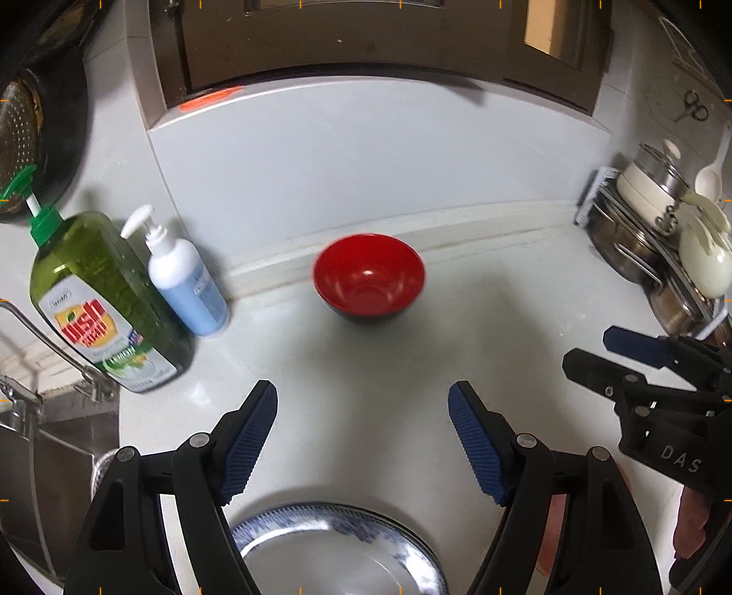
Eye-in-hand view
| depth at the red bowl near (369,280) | 34.8 cm |
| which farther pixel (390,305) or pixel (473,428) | pixel (390,305) |
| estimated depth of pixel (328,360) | 30.5 cm |
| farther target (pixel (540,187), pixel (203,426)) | pixel (540,187) |
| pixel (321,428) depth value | 26.0 cm |
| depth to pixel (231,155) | 22.1 cm |
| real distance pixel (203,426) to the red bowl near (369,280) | 26.2 cm |
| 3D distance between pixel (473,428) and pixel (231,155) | 28.8 cm |
